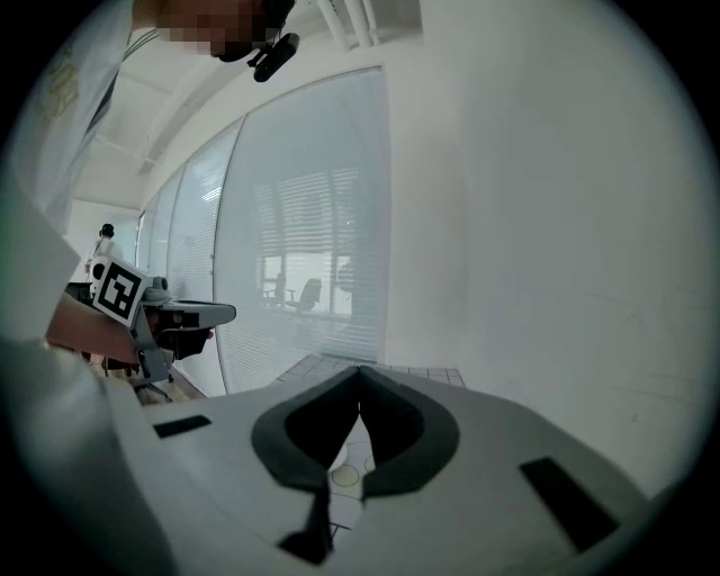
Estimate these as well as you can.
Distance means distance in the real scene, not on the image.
The Euclidean distance from pixel (230, 259) to pixel (315, 189) measures 628 mm.
Relative to the camera, pixel (269, 252) sits at a depth of 740 mm.
Measured from the camera, pixel (315, 189) is 665 mm away.
When pixel (371, 282) and pixel (248, 167) are compared by distance to the camera, the closer is pixel (371, 282).
